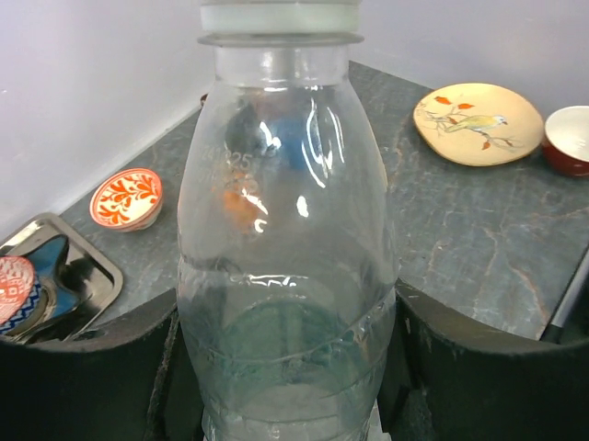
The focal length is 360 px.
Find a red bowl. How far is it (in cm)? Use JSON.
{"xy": [565, 146], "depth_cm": 53.6}
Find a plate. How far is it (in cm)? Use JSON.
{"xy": [479, 124], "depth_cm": 61.2}
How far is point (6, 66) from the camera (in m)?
0.510
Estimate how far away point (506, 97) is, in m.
0.622
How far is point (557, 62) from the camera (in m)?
0.573
